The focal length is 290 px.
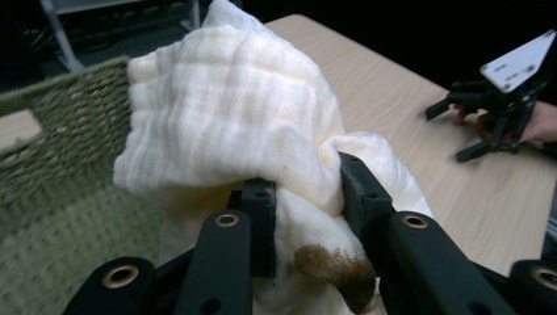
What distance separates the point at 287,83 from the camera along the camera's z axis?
101 mm

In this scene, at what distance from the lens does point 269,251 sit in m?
0.080

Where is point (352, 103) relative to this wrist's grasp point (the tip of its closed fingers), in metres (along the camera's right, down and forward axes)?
(0.117, -0.101, 0.374)

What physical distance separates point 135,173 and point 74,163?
0.260m

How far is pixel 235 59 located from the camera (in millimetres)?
98

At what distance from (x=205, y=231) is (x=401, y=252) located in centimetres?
4.5

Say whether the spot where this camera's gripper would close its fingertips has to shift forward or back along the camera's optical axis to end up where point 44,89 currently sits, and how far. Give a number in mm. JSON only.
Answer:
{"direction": "forward", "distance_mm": 133}

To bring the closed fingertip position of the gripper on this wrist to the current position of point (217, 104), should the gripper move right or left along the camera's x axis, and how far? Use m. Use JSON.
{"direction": "left", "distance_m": 0.030}

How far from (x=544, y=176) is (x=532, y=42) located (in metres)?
0.209

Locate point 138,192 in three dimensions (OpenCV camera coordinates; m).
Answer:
(-0.055, 0.014, 0.112)

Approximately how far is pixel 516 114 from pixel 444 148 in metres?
0.099

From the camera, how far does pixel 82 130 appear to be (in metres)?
0.293

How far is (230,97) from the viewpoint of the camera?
0.096m

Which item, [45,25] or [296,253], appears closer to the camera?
[296,253]

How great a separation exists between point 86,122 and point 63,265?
0.456 ft

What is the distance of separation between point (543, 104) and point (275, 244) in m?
0.515

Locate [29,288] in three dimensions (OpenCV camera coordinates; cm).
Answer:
(-21.4, 11.2, 24.4)

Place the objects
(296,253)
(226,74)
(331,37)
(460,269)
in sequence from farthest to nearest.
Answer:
1. (331,37)
2. (226,74)
3. (296,253)
4. (460,269)

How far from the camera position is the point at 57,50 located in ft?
4.837

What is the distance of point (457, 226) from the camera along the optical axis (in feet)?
1.153

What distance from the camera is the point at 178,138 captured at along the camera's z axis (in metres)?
0.096

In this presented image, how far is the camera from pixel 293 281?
8.2 centimetres

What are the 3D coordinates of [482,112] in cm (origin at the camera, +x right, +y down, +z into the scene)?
(37.5, -8.4, 52.0)

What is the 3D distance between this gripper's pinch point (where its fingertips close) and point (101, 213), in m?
0.270

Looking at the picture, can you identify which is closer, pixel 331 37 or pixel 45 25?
pixel 331 37

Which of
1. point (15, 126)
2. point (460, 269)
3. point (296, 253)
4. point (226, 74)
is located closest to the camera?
point (460, 269)

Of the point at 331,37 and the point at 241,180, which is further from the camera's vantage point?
the point at 331,37
